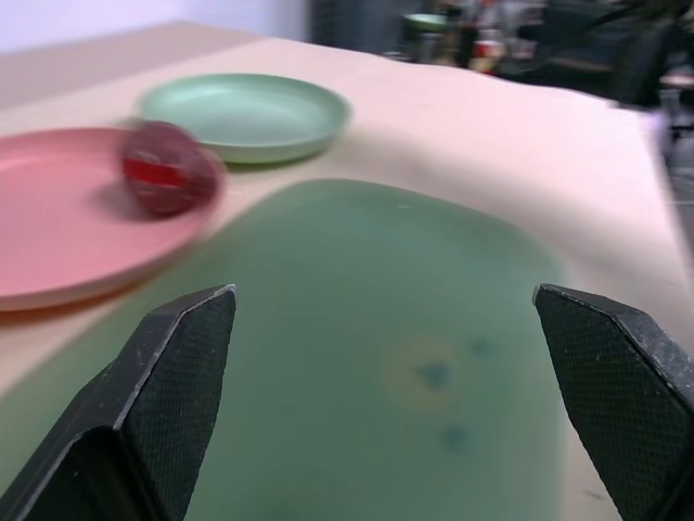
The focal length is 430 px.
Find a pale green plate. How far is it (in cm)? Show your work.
Position in the image: (254, 118)
Endpoints: (145, 118), (348, 118)
Size in pixels = 348 - 145 = 203 px
Actual size: about 18.1 cm
Distance from the camera = focal length * actual size / size in pixels = 430 * 18.1 / 203 = 38.3 cm
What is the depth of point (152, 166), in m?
0.26
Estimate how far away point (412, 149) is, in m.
0.41
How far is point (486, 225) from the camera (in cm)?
30.3
